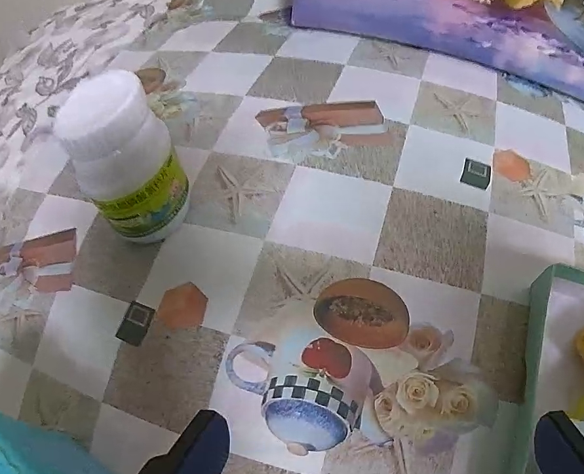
What's the depth of the point at <269, 174> in this frame? Roughly is fine. Tell me briefly.
Answer: 0.28 m from the camera.
Find the distance between the point at <358, 42> and the camera. Roughly is fine. Tell me briefly.
Answer: 0.35 m or so.
Can you measure the point at <92, 109> to the point at <358, 42>? Roughly is fine. Tell me briefly.
Answer: Around 0.26 m.
Which is farther from the spot the photo was taken from, the point at <389, 200> or the point at <250, 399>? Answer in a sentence.
Answer: That's the point at <389, 200>.
